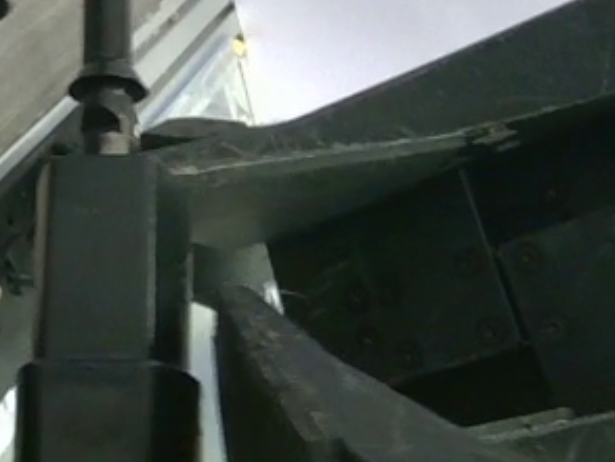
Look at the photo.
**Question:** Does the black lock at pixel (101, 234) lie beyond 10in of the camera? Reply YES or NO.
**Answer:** NO

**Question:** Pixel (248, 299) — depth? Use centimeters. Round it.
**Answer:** Approximately 13cm

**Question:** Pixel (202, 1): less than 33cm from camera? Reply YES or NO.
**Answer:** NO

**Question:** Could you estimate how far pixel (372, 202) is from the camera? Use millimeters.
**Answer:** Approximately 208mm

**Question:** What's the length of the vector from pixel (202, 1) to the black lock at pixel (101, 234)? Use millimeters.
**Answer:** Approximately 591mm

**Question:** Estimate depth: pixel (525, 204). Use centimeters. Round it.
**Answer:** Approximately 20cm

